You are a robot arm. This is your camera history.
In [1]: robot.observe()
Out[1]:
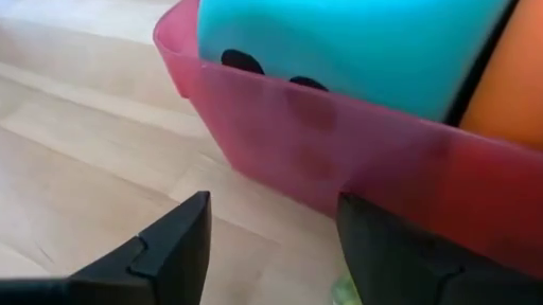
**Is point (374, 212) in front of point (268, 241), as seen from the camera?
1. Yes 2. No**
1. Yes

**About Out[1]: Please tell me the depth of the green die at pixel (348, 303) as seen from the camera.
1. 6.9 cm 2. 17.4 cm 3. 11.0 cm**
3. 11.0 cm

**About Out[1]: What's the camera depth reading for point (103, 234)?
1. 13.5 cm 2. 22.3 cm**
1. 13.5 cm

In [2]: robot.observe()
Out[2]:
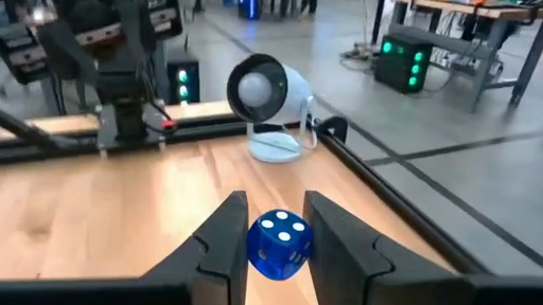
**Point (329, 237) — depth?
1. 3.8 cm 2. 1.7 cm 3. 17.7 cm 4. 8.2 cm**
4. 8.2 cm

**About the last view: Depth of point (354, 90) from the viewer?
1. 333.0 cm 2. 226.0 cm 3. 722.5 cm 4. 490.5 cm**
1. 333.0 cm

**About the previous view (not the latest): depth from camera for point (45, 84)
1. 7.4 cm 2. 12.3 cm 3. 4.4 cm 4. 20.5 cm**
4. 20.5 cm

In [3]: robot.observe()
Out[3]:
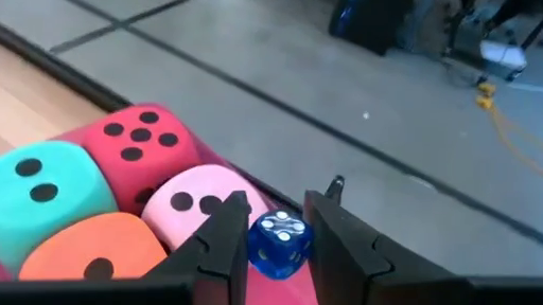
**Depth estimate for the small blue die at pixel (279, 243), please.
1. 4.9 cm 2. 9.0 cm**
2. 9.0 cm

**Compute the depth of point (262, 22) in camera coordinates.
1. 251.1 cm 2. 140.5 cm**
1. 251.1 cm

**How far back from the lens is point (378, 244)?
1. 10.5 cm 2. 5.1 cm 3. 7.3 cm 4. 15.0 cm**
3. 7.3 cm

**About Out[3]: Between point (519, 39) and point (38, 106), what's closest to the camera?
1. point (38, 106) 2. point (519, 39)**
1. point (38, 106)

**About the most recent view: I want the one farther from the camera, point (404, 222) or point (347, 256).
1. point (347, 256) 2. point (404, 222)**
2. point (404, 222)

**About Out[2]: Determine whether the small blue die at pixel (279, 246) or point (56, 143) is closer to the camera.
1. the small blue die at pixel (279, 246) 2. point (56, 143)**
1. the small blue die at pixel (279, 246)

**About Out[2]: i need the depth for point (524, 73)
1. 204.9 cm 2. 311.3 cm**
2. 311.3 cm

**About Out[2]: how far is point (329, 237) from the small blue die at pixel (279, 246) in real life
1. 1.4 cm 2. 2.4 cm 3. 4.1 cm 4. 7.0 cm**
1. 1.4 cm

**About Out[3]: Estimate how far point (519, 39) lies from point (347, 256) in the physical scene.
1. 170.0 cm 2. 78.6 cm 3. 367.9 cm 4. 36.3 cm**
3. 367.9 cm

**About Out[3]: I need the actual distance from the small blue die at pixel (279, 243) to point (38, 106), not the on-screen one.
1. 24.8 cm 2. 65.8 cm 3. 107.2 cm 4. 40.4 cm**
4. 40.4 cm

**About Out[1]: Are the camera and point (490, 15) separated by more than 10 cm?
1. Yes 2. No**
2. No

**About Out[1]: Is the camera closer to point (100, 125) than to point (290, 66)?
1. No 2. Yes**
1. No

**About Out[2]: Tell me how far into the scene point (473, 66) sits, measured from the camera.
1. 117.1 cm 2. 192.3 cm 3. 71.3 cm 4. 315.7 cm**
4. 315.7 cm

